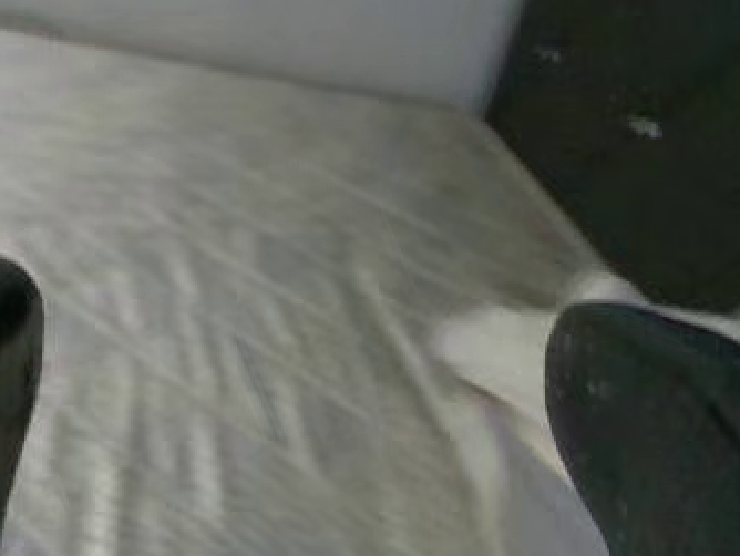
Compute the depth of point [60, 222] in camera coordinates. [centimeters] Close to 82.8 cm.
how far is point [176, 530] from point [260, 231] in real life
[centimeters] Somewhere around 42.2 cm.
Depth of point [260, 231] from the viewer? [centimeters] That's 92.5 cm.
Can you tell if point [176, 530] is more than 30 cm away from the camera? Yes
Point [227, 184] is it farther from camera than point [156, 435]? Yes
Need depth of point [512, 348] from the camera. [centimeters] Maybe 66.0 cm.
